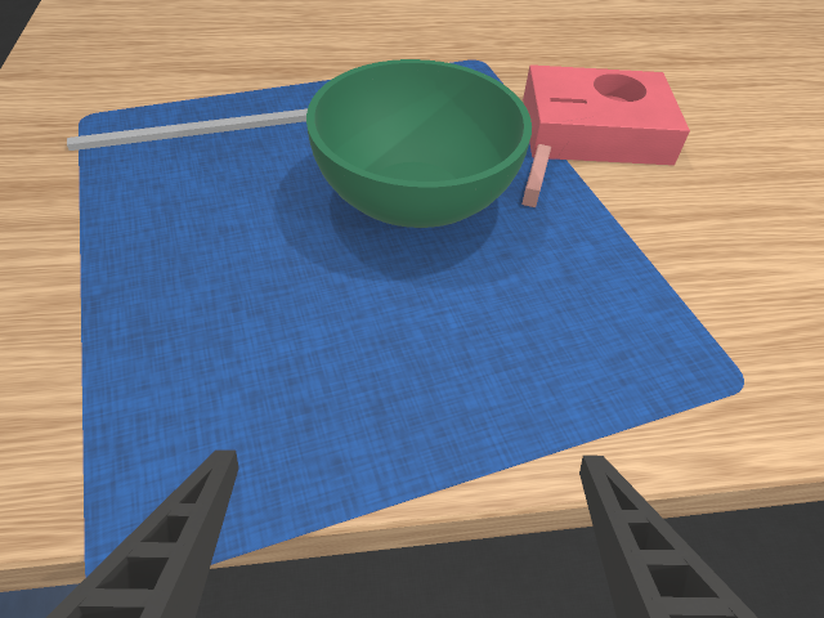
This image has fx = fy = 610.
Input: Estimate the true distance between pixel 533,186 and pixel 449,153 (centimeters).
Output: 6
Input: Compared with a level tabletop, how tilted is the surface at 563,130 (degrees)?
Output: 89
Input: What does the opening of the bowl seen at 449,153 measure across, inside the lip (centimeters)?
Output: 12
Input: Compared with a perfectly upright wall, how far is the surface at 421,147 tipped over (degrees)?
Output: 50
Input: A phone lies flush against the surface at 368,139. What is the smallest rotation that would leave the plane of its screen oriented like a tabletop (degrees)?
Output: 48
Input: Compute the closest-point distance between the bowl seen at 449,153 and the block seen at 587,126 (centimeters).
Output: 3
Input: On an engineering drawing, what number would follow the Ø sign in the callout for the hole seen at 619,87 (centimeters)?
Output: 4
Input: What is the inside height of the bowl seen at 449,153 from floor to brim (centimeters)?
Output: 5
